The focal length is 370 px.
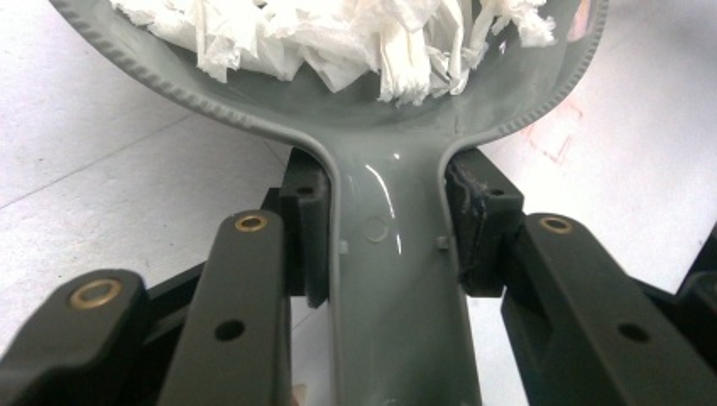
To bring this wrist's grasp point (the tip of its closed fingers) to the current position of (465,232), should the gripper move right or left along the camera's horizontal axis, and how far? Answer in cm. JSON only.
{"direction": "right", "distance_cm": 2.1}

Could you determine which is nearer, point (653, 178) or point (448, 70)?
point (448, 70)

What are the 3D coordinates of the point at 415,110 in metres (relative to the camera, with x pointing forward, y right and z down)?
(0.121, 0.019, -0.030)

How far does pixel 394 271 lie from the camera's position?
8.9 centimetres

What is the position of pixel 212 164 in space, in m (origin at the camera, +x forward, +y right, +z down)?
(0.143, -0.057, -0.015)

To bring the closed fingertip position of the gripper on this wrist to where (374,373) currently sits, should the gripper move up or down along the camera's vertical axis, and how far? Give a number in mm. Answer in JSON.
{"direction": "down", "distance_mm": 40}

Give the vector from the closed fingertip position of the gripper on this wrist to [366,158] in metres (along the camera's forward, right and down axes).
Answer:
(-0.005, -0.003, -0.008)

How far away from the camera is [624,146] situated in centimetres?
20.5

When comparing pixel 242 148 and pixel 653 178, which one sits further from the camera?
pixel 653 178

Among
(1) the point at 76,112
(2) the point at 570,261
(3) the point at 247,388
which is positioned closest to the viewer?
(3) the point at 247,388

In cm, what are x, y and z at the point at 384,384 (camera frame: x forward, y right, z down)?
(7.5, 0.5, 3.7)

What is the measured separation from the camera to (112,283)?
0.198 feet

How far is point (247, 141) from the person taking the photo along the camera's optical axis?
151 mm

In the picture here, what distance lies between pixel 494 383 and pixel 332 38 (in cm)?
13.5

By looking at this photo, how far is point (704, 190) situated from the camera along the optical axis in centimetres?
20.8

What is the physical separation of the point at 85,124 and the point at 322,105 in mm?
93

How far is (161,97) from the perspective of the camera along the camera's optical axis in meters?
0.15

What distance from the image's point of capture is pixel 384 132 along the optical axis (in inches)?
4.30

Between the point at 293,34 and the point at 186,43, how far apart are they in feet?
0.10

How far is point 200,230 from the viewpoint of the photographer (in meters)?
0.13

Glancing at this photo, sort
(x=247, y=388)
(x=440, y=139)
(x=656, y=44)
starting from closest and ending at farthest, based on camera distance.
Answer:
(x=247, y=388) < (x=440, y=139) < (x=656, y=44)

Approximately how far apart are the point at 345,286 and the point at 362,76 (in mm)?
70

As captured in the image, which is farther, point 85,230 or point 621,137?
point 621,137

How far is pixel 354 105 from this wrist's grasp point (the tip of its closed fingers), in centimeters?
3.1

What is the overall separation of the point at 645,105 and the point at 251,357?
0.27 m

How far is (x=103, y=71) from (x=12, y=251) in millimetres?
75

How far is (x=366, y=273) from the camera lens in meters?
0.09
